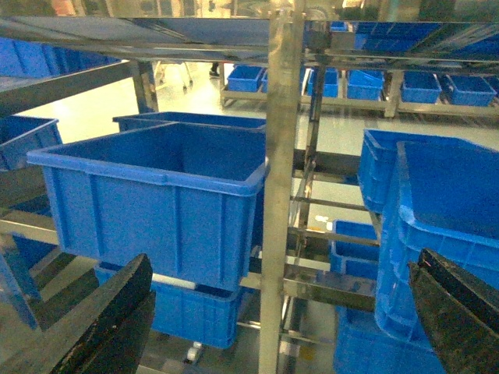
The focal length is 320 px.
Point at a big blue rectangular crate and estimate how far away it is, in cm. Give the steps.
Pixel: (127, 198)
Edge pixels: (44, 172), (254, 212)
Apparent size = √((254 − 44)² + (212 − 172)²) = 214 px
Physical size ≈ 32.5 cm
Depth = focal length × physical size ÷ apparent size = 320 × 32.5 ÷ 214 = 48.6 cm
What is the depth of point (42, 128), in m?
1.515
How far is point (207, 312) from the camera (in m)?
0.813
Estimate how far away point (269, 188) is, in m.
0.444
